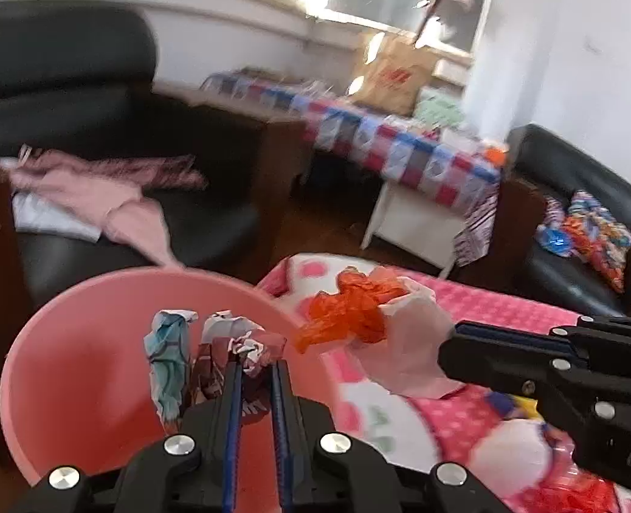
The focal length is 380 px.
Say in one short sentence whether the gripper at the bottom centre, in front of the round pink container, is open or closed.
The gripper is nearly closed, with its jaws close together around crumpled material.

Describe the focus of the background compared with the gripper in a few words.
Background blurrier than the gripper

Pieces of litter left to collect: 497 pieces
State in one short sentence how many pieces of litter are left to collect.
There are 497 pieces of litter left to collect.

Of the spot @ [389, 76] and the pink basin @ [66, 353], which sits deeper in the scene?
the spot @ [389, 76]

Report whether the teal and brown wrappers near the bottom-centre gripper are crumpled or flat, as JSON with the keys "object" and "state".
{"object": "wrappers", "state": "crumpled"}

